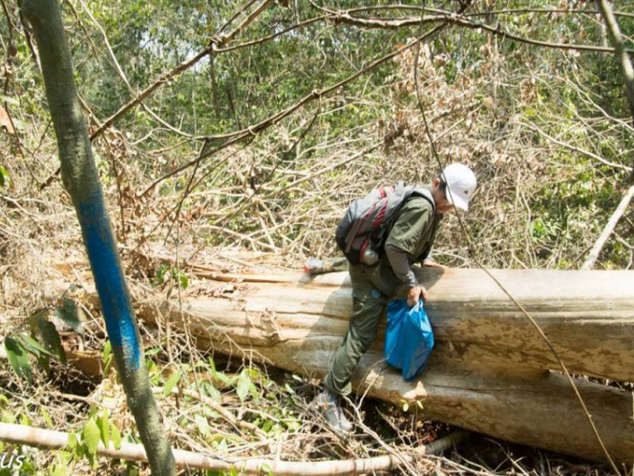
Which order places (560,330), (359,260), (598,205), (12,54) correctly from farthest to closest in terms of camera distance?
(598,205) > (359,260) > (560,330) > (12,54)

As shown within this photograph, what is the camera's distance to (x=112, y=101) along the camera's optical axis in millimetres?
13347

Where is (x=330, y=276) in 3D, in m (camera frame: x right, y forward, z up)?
(0.11, 4.47, -0.31)

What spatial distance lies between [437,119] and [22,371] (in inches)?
201

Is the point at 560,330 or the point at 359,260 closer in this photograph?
the point at 560,330

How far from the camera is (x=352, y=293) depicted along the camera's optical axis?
404cm

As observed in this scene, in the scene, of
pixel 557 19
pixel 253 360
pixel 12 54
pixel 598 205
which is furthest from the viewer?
pixel 598 205

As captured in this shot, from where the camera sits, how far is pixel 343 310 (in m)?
4.28

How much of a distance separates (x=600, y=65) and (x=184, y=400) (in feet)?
29.0

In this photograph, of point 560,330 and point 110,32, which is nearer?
point 560,330

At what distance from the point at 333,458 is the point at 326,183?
11.3ft

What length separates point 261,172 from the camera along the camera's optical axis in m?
7.09

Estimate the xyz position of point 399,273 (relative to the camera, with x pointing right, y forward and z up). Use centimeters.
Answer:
(55, 370, -24)

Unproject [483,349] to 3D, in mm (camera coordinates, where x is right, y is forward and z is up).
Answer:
(1120, 3744, -748)

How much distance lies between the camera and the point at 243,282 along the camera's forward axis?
4.82 metres

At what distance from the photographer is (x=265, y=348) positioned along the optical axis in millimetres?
4526

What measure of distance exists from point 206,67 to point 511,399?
10790mm

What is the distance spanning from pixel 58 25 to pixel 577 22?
25.0 feet

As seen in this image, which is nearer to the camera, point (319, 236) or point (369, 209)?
point (369, 209)

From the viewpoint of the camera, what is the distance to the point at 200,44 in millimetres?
12495

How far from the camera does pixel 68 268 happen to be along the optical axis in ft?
16.8

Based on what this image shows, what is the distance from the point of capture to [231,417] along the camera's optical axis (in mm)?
3916

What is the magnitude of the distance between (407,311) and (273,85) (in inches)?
331
